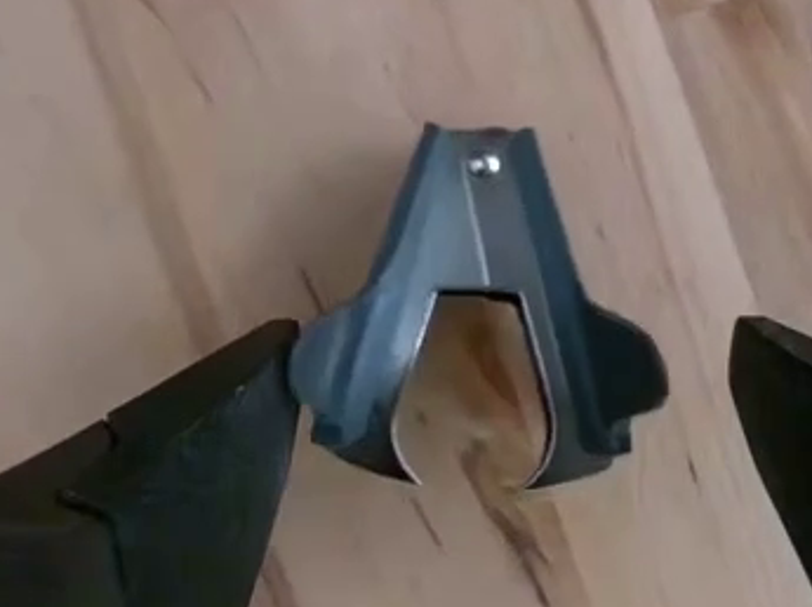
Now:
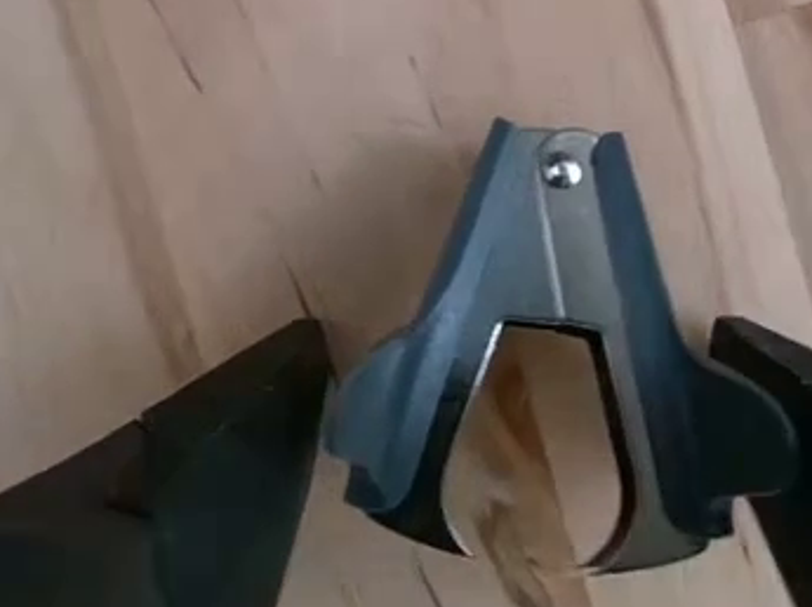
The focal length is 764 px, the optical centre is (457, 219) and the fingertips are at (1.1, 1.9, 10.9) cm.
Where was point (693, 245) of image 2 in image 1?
[632, 208]
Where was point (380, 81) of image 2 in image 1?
[359, 84]
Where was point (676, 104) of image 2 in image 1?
[613, 89]
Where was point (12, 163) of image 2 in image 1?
[55, 171]
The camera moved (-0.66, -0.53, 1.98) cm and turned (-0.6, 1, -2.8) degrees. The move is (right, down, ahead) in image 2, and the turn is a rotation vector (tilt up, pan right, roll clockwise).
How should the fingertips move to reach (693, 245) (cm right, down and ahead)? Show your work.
Match in image 1: (632, 208)
Lens distortion: small
With the camera's turn undone = (632, 208) rotated by (0.6, -1, 2.8) degrees = (619, 208)
Parallax in x = 619 - 693 = -74 px
Pixels from centre = 619 - 457 = 162 px
Depth = (focal length × move right - pixels from centre × move ahead) / parallax = (764 × (-0.66) - 162 × 1.98) / (-74) = (-504.24 - 320.76) / (-74) = -825 / (-74) = 11.1 cm
Right of the camera = (x - centre x) × depth / focal length = (693 - 457) × 11.1 / 764 = 3.4 cm
Down from the camera = (y - centre y) × depth / focal length = (245 - 219) × 11.1 / 764 = 0.4 cm
From the fingertips = (right, down, depth) - fingertips = (3.4, 0.4, 11.1) - (1.1, 1.9, 10.9) = (2.3, -1.5, 0.2) cm
Would the fingertips close on that exact spot? maybe
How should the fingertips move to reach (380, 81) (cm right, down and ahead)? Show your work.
Match in image 1: (359, 84)
Lens distortion: small
With the camera's turn undone = (359, 84) rotated by (0.6, -1, 2.8) degrees = (352, 70)
Parallax in x = 352 - 380 = -28 px
Pixels from centre = 352 - 457 = -105 px
Depth = (focal length × move right - pixels from centre × move ahead) / parallax = (764 × (-0.66) - (-105) × 1.98) / (-28) = (-504.24 - (-207.9)) / (-28) = -296.34 / (-28) = 10.6 cm
Right of the camera = (x - centre x) × depth / focal length = (380 - 457) × 10.6 / 764 = -1.1 cm
Down from the camera = (y - centre y) × depth / focal length = (81 - 219) × 10.6 / 764 = -1.9 cm
From the fingertips = (right, down, depth) - fingertips = (-1.1, -1.9, 10.6) - (1.1, 1.9, 10.9) = (-2.2, -3.8, -0.3) cm
Would the fingertips close on that exact spot? no
